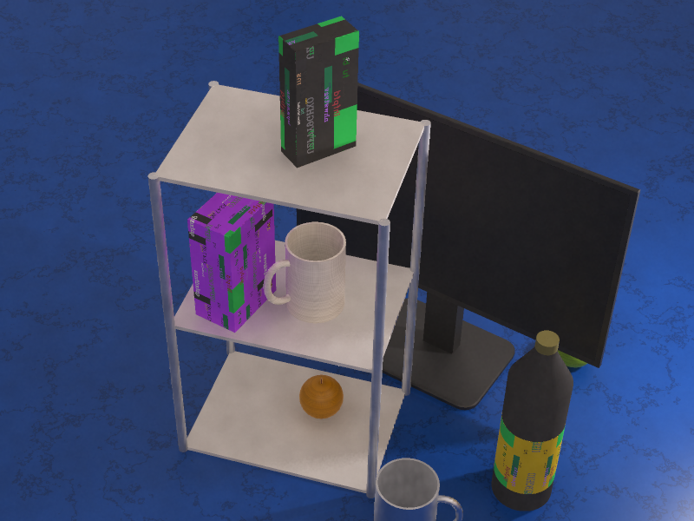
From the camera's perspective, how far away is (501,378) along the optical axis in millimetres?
2001

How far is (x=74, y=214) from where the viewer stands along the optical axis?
228.0cm

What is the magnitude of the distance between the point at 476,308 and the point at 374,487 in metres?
0.317

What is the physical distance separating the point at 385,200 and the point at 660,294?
81.9 centimetres

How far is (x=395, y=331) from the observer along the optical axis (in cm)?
206.0

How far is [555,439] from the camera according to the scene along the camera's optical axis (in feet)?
5.630

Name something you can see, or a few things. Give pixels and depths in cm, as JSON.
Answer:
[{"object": "box", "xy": [231, 258], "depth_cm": 160.6}, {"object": "mug", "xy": [312, 279], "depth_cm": 165.8}]

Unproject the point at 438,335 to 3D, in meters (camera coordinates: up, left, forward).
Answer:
(-0.120, -0.147, 2.016)

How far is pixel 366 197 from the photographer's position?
151.0 centimetres

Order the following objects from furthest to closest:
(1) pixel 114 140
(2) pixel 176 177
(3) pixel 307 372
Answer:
(1) pixel 114 140
(3) pixel 307 372
(2) pixel 176 177

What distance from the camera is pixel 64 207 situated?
2292 millimetres

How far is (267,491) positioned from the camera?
1827 millimetres

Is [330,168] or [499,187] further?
[499,187]

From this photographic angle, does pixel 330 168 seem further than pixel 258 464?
No

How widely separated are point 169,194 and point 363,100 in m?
0.645

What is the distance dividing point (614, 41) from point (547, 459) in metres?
1.290

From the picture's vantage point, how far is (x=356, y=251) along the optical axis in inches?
78.48

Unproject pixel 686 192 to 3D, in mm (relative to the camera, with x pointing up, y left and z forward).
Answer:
(128, -637, 2357)
